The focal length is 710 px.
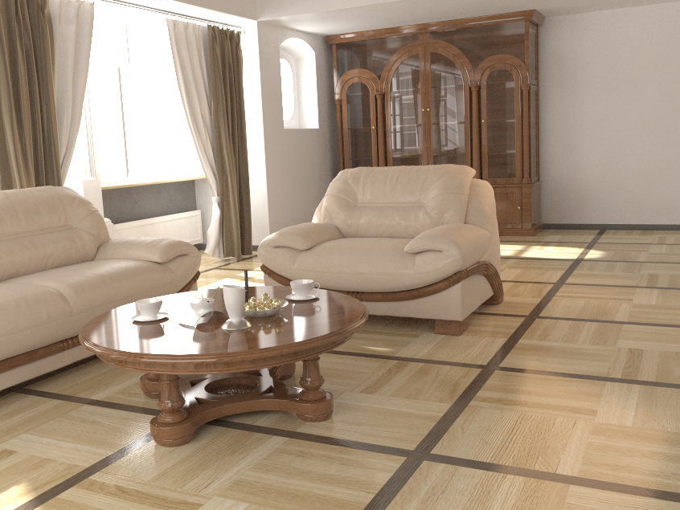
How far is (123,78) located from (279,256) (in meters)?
3.42

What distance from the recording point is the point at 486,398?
295cm

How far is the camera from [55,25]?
492 cm

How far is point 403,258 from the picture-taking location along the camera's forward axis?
3967 mm

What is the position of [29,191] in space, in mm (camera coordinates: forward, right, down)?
(4049, -1787, -365)

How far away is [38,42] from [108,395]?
109 inches

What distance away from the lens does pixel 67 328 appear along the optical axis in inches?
131

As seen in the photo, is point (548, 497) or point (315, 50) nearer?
point (548, 497)

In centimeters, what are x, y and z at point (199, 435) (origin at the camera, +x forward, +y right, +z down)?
(270, -53, 68)

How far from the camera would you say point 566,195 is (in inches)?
311

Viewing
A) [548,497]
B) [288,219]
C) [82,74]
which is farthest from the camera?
[288,219]

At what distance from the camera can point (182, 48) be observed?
20.4 ft

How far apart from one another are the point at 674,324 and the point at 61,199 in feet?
11.6

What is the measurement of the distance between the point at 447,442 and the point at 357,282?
163cm

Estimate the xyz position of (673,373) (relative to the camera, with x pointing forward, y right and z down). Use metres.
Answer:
(3.17, 1.46, 0.52)

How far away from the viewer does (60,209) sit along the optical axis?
4.09m

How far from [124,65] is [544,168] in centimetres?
458

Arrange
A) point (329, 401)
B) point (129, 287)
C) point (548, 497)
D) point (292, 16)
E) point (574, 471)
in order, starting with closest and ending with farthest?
point (548, 497) < point (574, 471) < point (329, 401) < point (129, 287) < point (292, 16)

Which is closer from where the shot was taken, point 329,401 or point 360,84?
point 329,401

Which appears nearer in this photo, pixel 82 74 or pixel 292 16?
pixel 82 74

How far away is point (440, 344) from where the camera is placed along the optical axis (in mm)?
3743

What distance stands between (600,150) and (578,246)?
1.49 meters

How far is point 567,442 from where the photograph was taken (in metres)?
2.51
